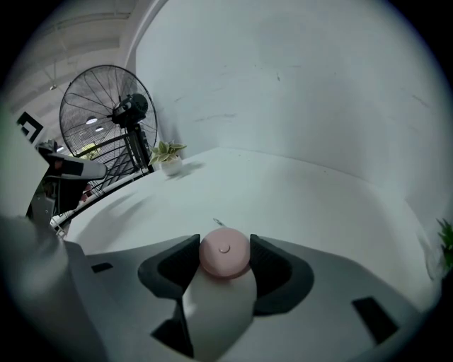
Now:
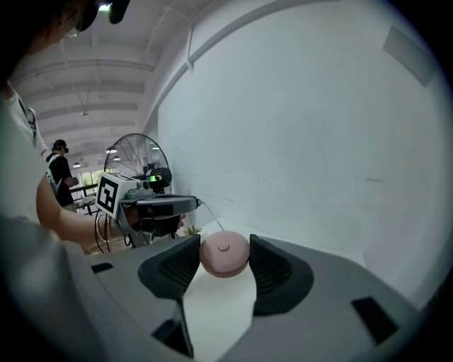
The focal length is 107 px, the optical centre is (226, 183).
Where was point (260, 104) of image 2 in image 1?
out of view
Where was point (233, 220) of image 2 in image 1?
[236, 148]
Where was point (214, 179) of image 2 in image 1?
[207, 92]
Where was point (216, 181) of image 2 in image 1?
[209, 94]
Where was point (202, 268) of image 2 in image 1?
[183, 209]
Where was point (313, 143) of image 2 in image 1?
out of view
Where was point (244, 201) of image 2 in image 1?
[254, 112]
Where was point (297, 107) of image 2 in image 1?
out of view
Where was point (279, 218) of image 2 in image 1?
[312, 131]
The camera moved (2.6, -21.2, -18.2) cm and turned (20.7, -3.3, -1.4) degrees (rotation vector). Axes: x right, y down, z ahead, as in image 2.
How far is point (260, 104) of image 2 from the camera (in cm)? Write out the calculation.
In image 1: out of view, so can't triangulate
Depth ≈ 40.7 cm
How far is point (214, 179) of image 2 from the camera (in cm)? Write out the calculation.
In image 1: (207, 92)
Lens distortion: too large to triangulate
Depth ≈ 68.3 cm
